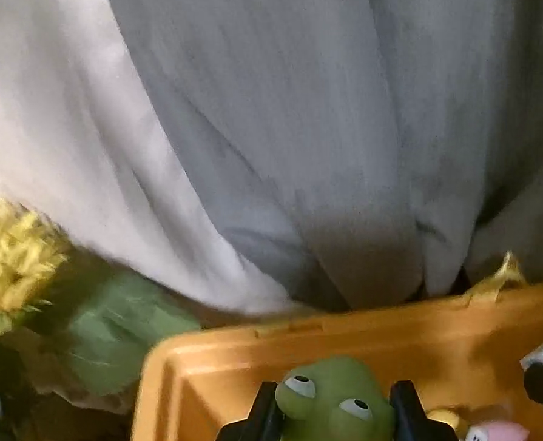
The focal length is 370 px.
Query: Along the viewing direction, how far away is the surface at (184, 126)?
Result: about 256 mm
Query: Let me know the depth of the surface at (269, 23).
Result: about 144 mm
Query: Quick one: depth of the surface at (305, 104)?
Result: about 166 mm
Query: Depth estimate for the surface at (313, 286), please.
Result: about 333 mm
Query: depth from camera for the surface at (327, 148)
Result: about 181 mm
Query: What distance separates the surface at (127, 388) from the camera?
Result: about 185 mm
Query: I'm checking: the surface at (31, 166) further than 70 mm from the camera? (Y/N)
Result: Y
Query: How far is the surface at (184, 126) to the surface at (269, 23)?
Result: about 128 mm
